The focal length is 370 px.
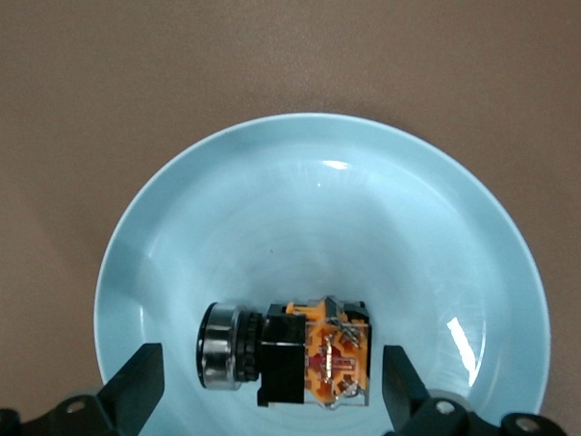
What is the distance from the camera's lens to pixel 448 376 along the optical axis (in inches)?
6.32

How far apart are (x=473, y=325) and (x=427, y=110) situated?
0.308 feet

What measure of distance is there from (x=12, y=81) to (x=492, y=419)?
0.265 meters

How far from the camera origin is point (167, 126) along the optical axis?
17.3cm

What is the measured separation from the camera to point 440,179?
148 millimetres

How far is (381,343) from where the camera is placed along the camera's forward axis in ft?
0.543

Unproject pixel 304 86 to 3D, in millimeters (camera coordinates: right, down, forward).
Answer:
(6, -57, 163)

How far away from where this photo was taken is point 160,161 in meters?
0.175

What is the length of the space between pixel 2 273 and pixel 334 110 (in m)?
0.185

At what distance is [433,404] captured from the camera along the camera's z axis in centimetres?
10.6

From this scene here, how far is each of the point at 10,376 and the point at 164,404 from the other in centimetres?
8.9

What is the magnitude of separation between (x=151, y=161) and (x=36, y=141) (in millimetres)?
59

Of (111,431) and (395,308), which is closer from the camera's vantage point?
(111,431)

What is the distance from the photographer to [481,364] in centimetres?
15.6

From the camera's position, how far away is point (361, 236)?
0.162 metres

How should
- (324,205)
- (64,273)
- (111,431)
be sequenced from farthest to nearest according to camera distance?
1. (64,273)
2. (324,205)
3. (111,431)

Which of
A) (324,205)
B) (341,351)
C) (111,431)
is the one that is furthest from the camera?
(324,205)

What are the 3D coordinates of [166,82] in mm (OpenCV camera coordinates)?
(-56, -62, 171)

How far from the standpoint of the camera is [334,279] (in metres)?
0.166

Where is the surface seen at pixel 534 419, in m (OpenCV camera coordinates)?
(0.064, 0.053, 0.095)

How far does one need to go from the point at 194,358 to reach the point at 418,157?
136 mm

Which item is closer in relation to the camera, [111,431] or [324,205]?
[111,431]
